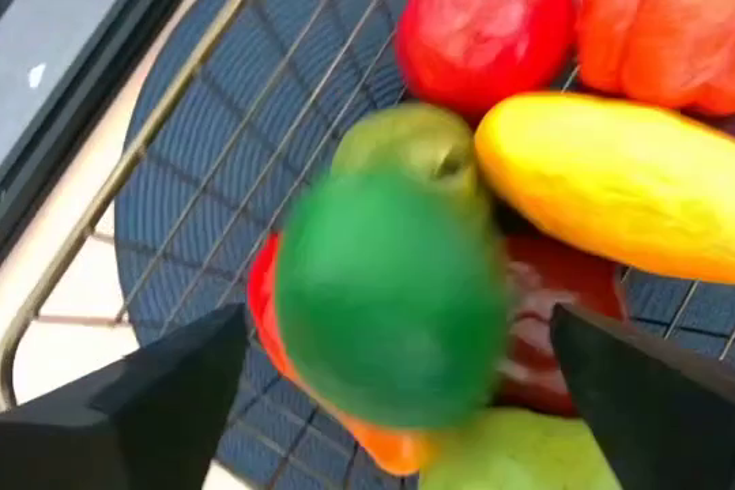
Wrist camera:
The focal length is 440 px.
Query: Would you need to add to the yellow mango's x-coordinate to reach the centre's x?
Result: no
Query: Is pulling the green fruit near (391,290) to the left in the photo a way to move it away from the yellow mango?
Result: yes
